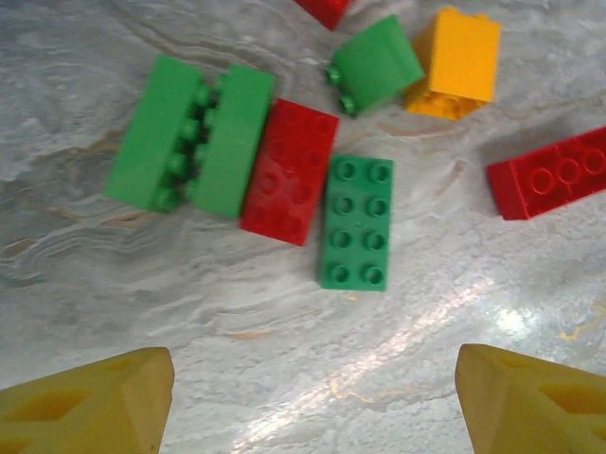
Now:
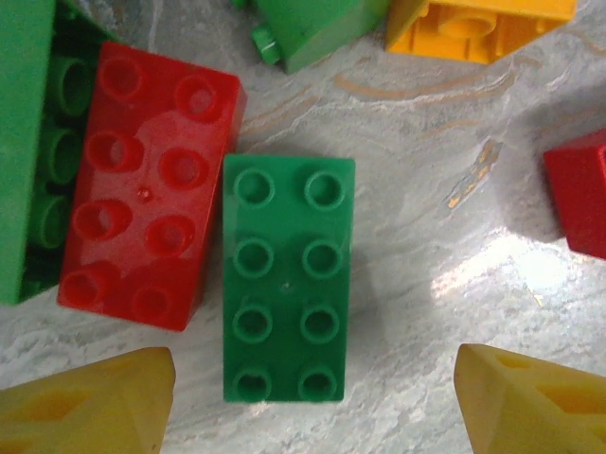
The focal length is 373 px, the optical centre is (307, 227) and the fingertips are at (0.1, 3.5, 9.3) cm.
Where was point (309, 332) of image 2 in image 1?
[372, 246]
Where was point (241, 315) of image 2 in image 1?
[338, 234]
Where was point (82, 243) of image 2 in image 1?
[257, 195]
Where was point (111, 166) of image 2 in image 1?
[276, 157]
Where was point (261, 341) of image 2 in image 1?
[347, 249]
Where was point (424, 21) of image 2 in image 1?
[426, 98]
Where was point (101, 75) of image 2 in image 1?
[281, 113]
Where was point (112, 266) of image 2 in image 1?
[270, 208]
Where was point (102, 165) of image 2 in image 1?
[273, 155]
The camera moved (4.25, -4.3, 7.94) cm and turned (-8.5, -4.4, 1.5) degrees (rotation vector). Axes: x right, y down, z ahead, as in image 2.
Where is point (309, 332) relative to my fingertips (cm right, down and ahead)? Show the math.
Same point in image 1: (372, 246)
Lens distortion: small
Corrected for the turn = (372, 246) rotated by (8.5, 4.4, -1.5) degrees = (402, 188)
Disparity in y = 188 - 332 = -144 px
Pixels from centre = 188 - 227 = -39 px
Depth = (focal length × move down - pixels from centre × move ahead) / disparity = (373 × (-4.3) - (-39) × 7.94) / (-144) = (-1603.9 - (-309.66)) / (-144) = -1294.24 / (-144) = 9.0 cm
Right of the camera = (x - centre x) × depth / focal length = (309 - 307) × 9.0 / 373 = 0.0 cm
Down from the camera = (y - centre y) × depth / focal length = (332 - 227) × 9.0 / 373 = 2.5 cm
Offset = (right, down, depth) - fingertips = (0.0, 2.5, 9.0) - (0.1, 3.5, 9.3) = (-0.1, -1.0, -0.3) cm
If I closed now, would that point be between the fingertips? maybe
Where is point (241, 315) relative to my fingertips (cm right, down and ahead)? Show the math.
Same point in image 1: (338, 234)
Lens distortion: small
Corrected for the turn = (338, 234) rotated by (8.5, 4.4, -1.5) degrees = (367, 177)
Disparity in y = 177 - 315 = -138 px
Pixels from centre = 177 - 227 = -50 px
Depth = (focal length × move down - pixels from centre × move ahead) / disparity = (373 × (-4.3) - (-50) × 7.94) / (-138) = (-1603.9 - (-397)) / (-138) = -1206.9 / (-138) = 8.7 cm
Right of the camera = (x - centre x) × depth / focal length = (241 - 307) × 8.7 / 373 = -1.5 cm
Down from the camera = (y - centre y) × depth / focal length = (315 - 227) × 8.7 / 373 = 2.1 cm
Offset = (right, down, depth) - fingertips = (-1.5, 2.1, 8.7) - (0.1, 3.5, 9.3) = (-1.6, -1.4, -0.6) cm
If I closed now, would that point be between the fingertips? maybe
